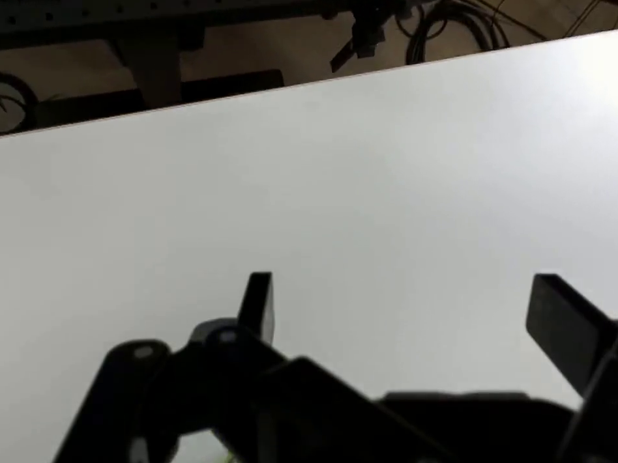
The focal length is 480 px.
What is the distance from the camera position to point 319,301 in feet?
1.824

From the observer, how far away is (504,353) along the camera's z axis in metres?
0.621

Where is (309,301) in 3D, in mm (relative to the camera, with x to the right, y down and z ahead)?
(0, 81, 553)

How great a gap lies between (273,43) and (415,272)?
1034mm

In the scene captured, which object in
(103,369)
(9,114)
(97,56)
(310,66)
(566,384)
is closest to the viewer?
(103,369)

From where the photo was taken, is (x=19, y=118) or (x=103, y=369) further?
(x=19, y=118)

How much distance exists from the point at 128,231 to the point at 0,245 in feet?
0.384

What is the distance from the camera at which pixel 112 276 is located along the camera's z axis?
49.7 centimetres

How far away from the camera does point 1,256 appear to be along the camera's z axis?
46.9 centimetres

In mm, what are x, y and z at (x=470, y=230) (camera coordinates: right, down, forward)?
(202, -1, 595)

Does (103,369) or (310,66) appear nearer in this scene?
(103,369)

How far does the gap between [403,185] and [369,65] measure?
949mm

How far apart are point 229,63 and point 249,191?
3.159 ft

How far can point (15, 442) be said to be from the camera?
486 millimetres

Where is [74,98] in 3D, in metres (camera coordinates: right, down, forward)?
(-0.537, -0.305, 1.105)

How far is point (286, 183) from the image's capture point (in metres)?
0.534

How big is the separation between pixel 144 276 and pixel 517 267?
45.6cm

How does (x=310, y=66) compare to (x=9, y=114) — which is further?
(x=310, y=66)

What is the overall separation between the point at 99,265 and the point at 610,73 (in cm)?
67.0

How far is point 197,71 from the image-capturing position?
53.14 inches

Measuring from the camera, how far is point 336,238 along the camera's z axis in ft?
1.819

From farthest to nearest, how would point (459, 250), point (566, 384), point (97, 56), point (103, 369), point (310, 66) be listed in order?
point (310, 66)
point (97, 56)
point (566, 384)
point (459, 250)
point (103, 369)

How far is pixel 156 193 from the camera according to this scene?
500 millimetres
